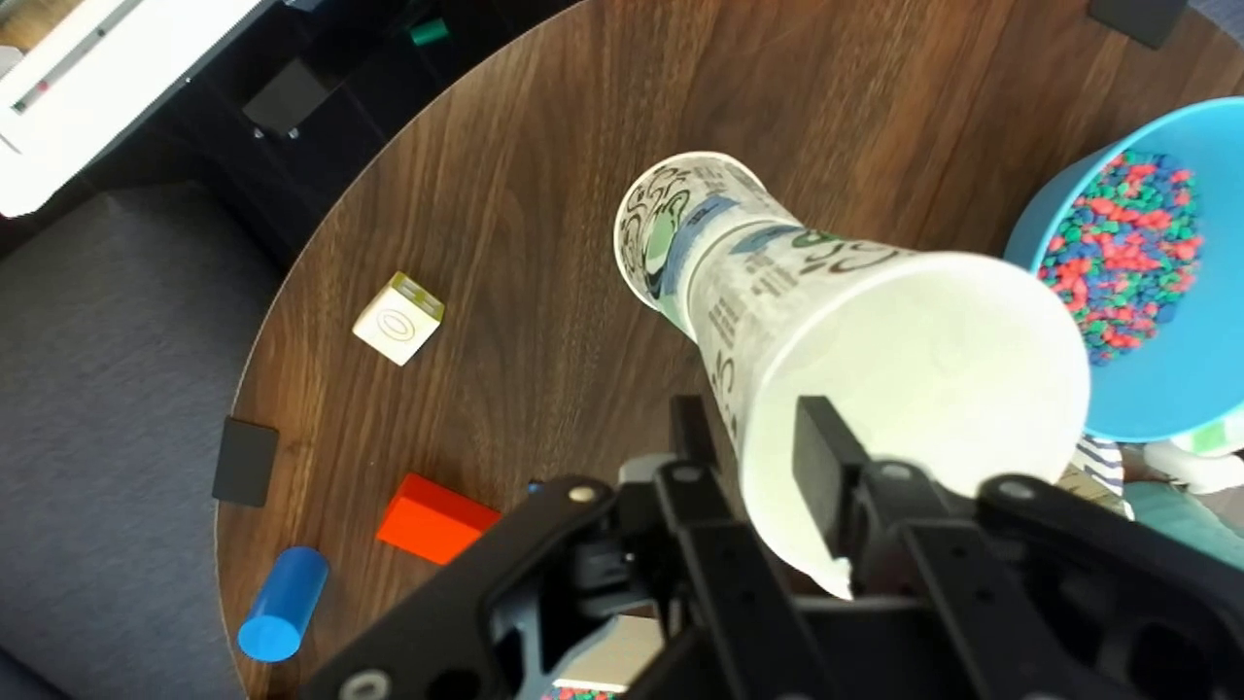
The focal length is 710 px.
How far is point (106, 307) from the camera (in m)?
0.980
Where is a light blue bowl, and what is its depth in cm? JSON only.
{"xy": [1168, 387], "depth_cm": 43.1}
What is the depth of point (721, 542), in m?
0.099
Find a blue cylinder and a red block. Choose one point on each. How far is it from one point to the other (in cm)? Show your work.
Blue cylinder: pixel (278, 618), depth ≈ 36.1 cm
Red block: pixel (438, 521), depth ≈ 38.9 cm
Gap across the image ≈ 8.5 cm
Depth gap = 38.9 - 36.1 = 2.8 cm
Total distance = sqrt(gap across the image^2 + depth gap^2) = sqrt(8.5^2 + 2.8^2) = 8.9 cm
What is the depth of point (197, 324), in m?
1.035
